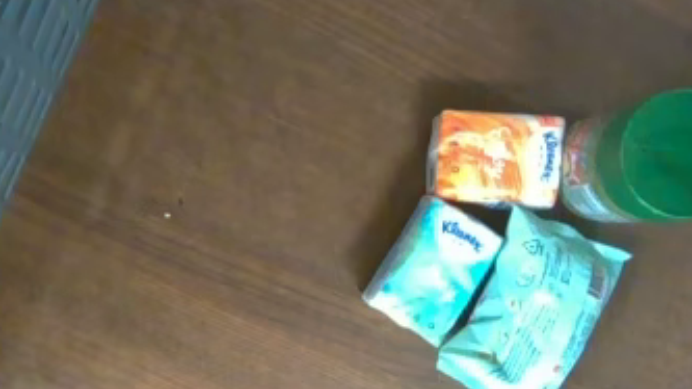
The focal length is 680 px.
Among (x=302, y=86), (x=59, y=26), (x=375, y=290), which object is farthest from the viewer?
(x=302, y=86)

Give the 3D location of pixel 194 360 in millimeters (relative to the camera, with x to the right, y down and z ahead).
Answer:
(-94, 103, 404)

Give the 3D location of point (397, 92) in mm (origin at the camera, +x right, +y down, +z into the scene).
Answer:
(30, -62, 432)

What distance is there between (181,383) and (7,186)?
6.19 inches

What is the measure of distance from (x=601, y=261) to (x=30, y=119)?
0.34 m

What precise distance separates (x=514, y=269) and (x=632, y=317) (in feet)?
0.34

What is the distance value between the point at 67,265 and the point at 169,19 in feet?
0.54

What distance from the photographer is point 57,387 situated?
0.39 m

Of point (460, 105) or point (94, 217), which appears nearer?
point (94, 217)

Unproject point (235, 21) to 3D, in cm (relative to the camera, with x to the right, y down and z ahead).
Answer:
(-6.9, -10.5, 42.1)

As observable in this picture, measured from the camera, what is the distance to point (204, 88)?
0.42 metres

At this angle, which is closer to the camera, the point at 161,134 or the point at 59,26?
the point at 59,26

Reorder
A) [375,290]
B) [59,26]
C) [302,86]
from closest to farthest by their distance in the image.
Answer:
1. [59,26]
2. [375,290]
3. [302,86]

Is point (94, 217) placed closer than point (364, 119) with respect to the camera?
Yes

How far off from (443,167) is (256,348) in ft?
0.51

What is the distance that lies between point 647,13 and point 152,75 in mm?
312

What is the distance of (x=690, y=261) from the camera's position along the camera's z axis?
0.45 meters

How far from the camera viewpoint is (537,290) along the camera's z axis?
1.288 feet

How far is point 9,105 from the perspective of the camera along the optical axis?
310mm

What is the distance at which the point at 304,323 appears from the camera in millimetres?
415

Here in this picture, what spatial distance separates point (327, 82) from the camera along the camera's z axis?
1.400 feet

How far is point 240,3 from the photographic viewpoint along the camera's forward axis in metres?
0.42

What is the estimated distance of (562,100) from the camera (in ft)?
1.47
